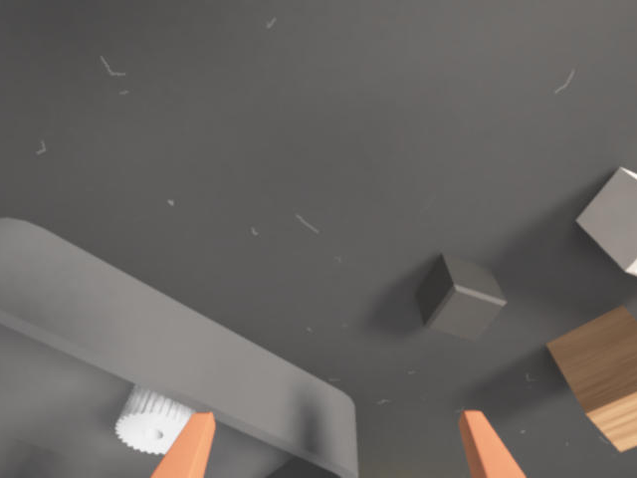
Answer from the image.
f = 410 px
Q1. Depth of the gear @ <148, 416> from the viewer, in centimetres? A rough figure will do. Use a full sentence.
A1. Seen from the camera, the gear @ <148, 416> lies at a depth of 17 cm.

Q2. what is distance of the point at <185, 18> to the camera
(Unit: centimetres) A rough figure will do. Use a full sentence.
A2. Seen from the camera, the point at <185, 18> lies at a depth of 11 cm.

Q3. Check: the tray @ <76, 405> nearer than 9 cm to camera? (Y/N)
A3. N

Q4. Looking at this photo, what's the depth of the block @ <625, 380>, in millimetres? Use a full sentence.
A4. The camera is separated from the block @ <625, 380> by 140 mm.

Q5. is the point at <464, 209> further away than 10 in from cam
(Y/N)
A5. N

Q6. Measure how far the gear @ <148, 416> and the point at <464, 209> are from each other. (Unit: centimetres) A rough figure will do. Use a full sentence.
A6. The Euclidean distance from the gear @ <148, 416> to the point at <464, 209> measures 14 cm.

